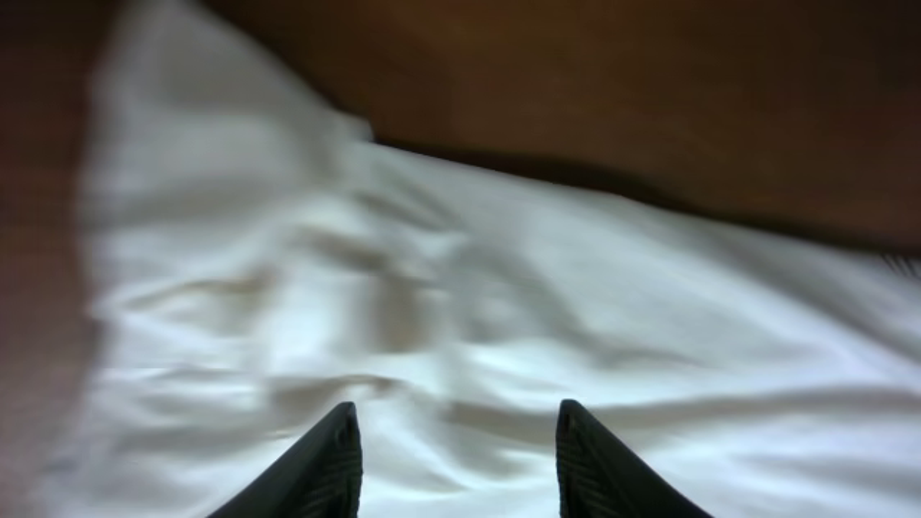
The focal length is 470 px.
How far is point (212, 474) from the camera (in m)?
0.208
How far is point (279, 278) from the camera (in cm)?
19.1
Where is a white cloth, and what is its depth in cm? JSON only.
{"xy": [331, 268], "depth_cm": 19.2}
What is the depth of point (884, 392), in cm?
22.7
